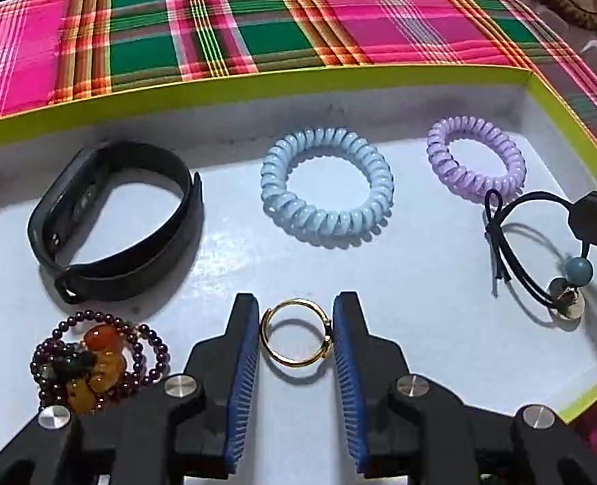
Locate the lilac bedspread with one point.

lilac bedspread not found

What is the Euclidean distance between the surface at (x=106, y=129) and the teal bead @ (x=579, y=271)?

20.4cm

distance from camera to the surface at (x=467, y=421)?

7.0cm

